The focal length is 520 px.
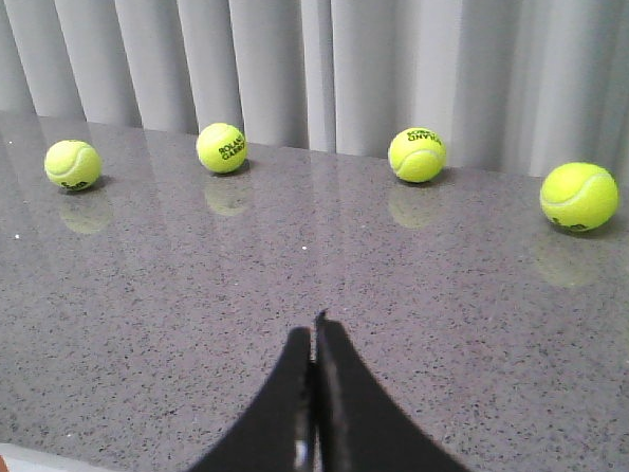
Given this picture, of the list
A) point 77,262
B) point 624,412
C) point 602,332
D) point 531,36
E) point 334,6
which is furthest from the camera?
point 334,6

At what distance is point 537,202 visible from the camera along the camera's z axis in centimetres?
59.0

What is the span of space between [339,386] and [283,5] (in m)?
0.708

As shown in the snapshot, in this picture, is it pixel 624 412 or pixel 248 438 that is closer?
pixel 248 438

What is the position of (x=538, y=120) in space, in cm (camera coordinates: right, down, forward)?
(27.4, -14.2, 64.1)

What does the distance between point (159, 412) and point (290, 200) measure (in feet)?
1.096

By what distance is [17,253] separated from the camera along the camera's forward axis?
0.551 metres

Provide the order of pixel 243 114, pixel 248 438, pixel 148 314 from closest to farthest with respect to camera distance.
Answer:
pixel 248 438, pixel 148 314, pixel 243 114

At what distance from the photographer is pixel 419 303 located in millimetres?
437

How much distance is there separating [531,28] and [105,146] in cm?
65.2

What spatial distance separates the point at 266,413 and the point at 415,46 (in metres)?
0.651

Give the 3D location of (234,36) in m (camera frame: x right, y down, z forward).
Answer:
(-0.116, -0.289, 0.748)

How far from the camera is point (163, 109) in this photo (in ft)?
2.971

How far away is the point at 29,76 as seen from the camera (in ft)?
3.221

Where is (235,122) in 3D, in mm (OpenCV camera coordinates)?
(-129, -185, 839)

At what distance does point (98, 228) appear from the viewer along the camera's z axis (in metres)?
0.591

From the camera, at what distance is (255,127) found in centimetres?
81.6

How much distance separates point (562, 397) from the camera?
0.343 m

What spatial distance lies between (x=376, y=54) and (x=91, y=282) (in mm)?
446

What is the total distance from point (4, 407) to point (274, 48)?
564 mm

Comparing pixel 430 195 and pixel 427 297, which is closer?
pixel 427 297

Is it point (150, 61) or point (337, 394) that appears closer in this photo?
point (337, 394)

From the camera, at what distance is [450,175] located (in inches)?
26.52
